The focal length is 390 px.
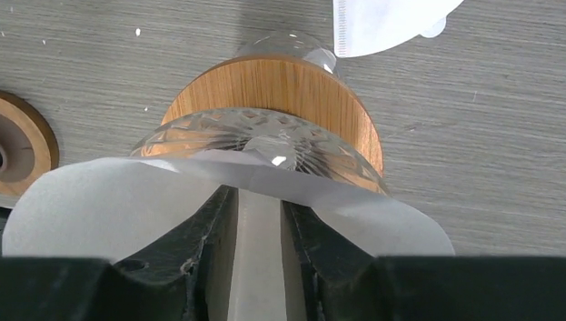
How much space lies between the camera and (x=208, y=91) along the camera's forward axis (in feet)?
0.52

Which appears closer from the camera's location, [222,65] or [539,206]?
[222,65]

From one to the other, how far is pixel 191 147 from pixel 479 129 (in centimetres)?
25.0

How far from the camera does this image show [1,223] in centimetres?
38.6

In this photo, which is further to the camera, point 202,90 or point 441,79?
point 441,79

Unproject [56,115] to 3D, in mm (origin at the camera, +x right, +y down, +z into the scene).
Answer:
(-196, -39, 329)

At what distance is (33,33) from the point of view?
0.30 metres

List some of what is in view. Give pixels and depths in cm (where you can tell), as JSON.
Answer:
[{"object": "dripper", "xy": [277, 99], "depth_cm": 15.7}, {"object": "white paper coffee filter", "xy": [104, 208]}]

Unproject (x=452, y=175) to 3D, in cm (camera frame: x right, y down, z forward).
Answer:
(13.8, 1.2, 32.6)

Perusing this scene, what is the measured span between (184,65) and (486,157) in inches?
9.80

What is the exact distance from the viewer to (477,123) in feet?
1.00

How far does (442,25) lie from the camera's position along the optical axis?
0.904ft

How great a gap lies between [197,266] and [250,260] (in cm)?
8.1

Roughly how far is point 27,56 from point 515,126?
39.0 centimetres

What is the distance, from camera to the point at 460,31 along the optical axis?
277 millimetres

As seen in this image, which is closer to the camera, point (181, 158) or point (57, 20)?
point (181, 158)

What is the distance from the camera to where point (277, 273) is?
0.15 meters

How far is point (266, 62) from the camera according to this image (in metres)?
0.15
